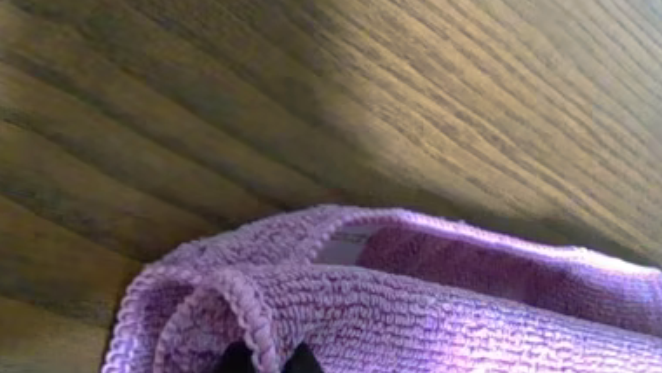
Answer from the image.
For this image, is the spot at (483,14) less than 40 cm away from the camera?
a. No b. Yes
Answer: b
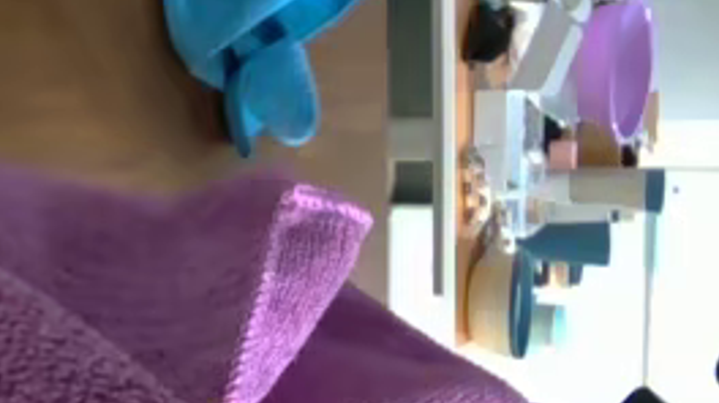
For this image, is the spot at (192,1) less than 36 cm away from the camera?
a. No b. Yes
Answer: a
